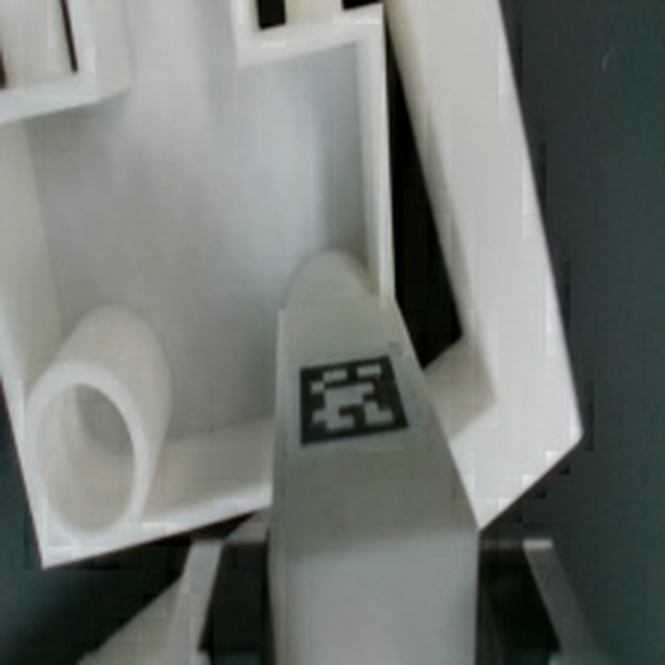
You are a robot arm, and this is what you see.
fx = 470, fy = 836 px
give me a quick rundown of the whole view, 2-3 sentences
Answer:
A white piece with a black-and-white square marker sits at the gripper, pointing up into the view. Behind it is a white, tray-like part with raised walls and a hollow cylinder in its lower left corner. Another white angled piece is on the right, and the background is dark.
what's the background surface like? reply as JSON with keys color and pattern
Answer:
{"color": "dark grey", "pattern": "plain"}
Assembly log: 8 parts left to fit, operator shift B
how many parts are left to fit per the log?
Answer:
8 parts
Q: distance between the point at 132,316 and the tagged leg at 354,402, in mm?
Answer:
83
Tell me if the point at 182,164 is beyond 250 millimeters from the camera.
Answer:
no
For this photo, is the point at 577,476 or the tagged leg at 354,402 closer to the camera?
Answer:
tagged leg at 354,402
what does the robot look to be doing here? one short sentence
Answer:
It seems to be assembling white parts, with one piece held at the gripper.
